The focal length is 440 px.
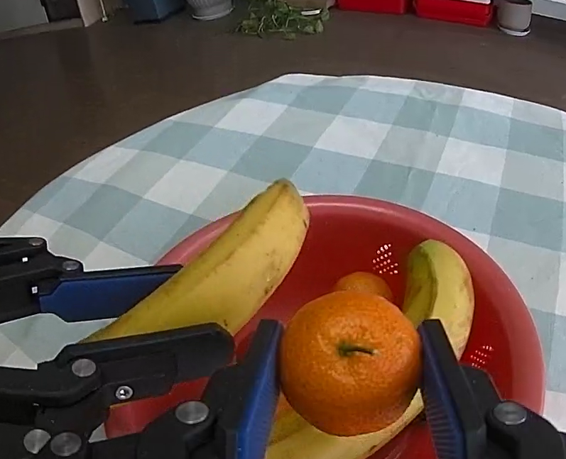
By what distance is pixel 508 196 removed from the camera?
0.298 m

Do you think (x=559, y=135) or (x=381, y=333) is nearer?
(x=381, y=333)

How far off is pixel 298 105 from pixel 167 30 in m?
2.064

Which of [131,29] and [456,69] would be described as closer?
[456,69]

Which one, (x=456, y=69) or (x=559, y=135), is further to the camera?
(x=456, y=69)

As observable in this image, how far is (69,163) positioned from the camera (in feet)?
4.624

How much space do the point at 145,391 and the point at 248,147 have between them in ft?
0.964

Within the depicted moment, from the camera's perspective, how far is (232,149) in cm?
38.5

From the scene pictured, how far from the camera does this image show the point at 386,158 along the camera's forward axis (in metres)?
0.349

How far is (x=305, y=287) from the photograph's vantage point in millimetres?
255

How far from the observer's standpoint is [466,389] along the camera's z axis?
82 mm

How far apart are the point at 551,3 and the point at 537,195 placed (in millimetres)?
1927

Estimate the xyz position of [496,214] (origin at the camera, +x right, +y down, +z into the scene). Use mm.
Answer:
(154, -11, 288)

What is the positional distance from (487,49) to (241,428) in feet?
5.906

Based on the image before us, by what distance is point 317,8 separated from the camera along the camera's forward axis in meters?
1.883

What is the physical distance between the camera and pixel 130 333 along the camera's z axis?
0.134 m

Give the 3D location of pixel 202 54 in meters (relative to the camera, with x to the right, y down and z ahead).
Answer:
(-0.374, -0.765, 1.803)
